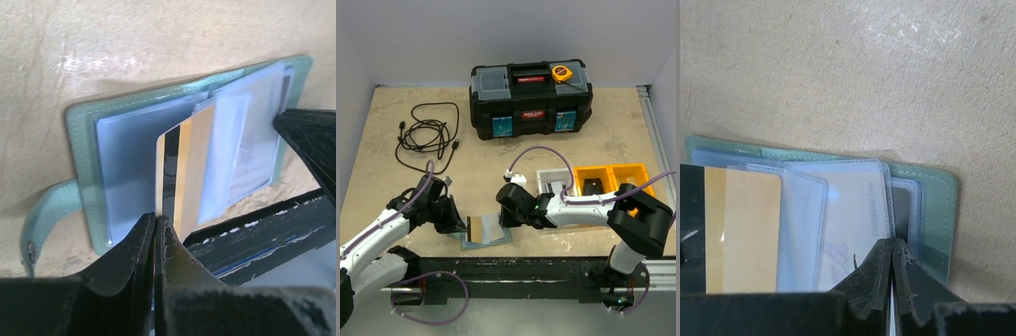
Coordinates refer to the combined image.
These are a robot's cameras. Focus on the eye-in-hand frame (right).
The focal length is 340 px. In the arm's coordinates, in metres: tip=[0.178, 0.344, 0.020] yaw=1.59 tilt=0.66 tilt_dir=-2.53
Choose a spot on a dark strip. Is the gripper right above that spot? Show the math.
Dark strip: at (901, 207)
Going straight down, the gripper lands at: (903, 239)
Gap right in the image ~ 0.000 m
Gap up in the image ~ 0.017 m
Image right, in the arm's axes = (cos(yaw), sin(yaw)) = (cos(1.59), sin(1.59)) = (-0.019, 1.000)
Image up, in the arm's axes = (-sin(yaw), cos(yaw)) = (-1.000, -0.019)
Move = gap right * image right + gap up * image up = 0.000 * (-0.019, 1.000) + 0.017 * (-1.000, -0.019) = (-0.017, 0.000) m
Target = tip + move = (0.178, 0.344) + (-0.017, 0.000) = (0.161, 0.344) m
Length of the move = sqrt((-0.017)**2 + 0.000**2) = 0.017 m
Lined up (within 0.02 m)? 0.017 < 0.02, so yes
